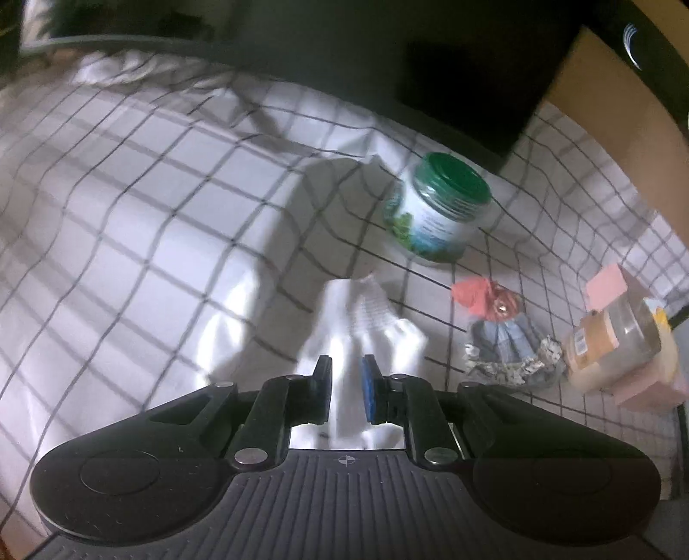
What's the camera depth reading for the surface at (468,203)? Tell me briefly.
Looks like 22.8 centimeters.

Guess how far the white sock at (366,319) is from the lens. Tell me briefly.
21.8 centimeters.

From the camera, how far is the small doll at (502,332)? Tell me briefly.
That's 24.5 centimeters.

Can you tell how far the surface at (568,319) is from the camera? Tell me briefly.
About 32.3 centimeters.

